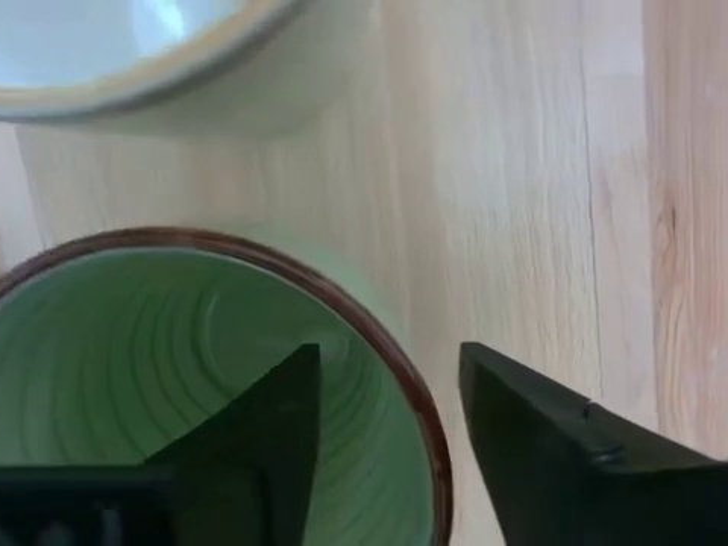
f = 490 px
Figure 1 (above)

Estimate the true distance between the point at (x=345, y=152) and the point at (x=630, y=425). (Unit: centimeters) 17.0
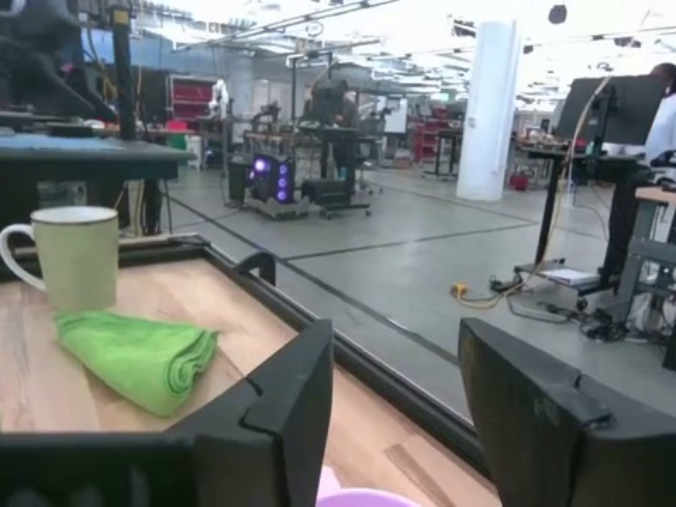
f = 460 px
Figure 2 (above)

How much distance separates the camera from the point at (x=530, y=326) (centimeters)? 259.3
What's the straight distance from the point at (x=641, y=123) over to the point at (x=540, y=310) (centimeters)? 126.1
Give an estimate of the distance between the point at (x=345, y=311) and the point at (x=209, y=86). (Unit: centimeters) 374.1
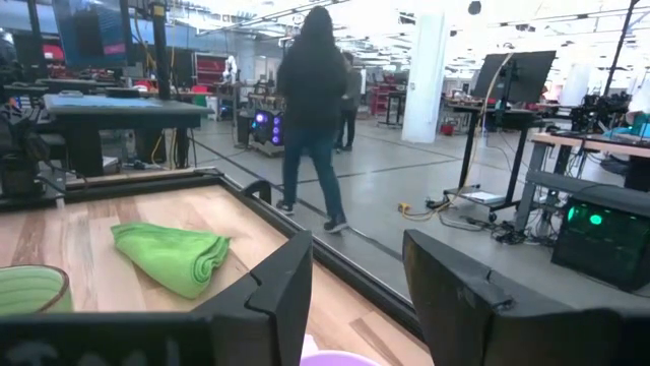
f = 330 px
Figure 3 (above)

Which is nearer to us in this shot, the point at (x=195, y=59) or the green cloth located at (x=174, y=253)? green cloth located at (x=174, y=253)
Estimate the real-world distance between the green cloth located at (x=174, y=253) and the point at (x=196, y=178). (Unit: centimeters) 40.1
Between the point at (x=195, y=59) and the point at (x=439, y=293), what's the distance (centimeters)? 564.7
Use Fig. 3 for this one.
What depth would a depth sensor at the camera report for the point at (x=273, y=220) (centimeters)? 59.9
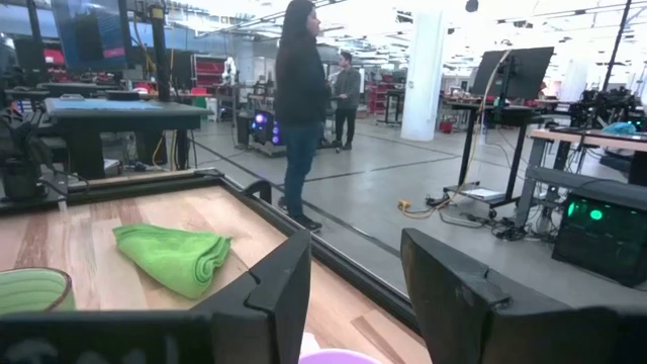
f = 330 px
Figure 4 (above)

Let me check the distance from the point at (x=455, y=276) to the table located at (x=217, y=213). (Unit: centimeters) 61.1
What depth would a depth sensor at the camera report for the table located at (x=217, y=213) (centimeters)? 63.3
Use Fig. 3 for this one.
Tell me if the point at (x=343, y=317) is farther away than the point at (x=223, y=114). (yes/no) No
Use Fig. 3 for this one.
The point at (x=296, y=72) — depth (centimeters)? 216.3
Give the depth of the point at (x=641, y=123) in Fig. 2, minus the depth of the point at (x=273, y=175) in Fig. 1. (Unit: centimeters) 240.9
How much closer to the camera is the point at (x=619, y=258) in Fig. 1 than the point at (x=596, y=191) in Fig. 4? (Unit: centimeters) 185.7
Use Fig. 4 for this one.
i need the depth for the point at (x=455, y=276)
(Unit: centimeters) 7.0
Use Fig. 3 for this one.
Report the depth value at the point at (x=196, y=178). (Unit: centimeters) 79.6
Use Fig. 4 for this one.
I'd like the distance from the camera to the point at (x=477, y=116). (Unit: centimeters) 288.2
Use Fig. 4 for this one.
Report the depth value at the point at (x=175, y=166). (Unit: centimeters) 145.8
